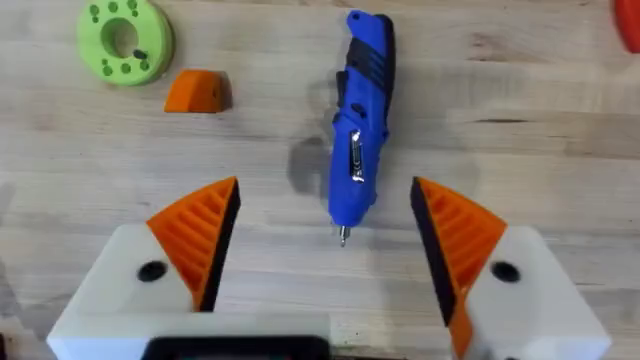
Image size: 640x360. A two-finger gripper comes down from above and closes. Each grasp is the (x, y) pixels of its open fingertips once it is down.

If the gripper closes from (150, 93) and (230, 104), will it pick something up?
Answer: Yes

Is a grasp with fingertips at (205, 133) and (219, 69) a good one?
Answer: No

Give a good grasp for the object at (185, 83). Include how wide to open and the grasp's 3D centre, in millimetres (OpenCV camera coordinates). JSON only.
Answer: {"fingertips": [[155, 78], [227, 103]], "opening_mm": 67, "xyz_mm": [-117, -74, 322]}

